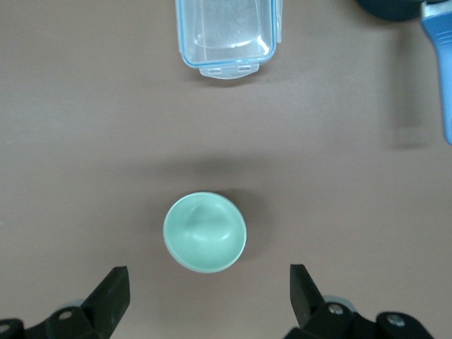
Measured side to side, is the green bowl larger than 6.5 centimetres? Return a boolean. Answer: true
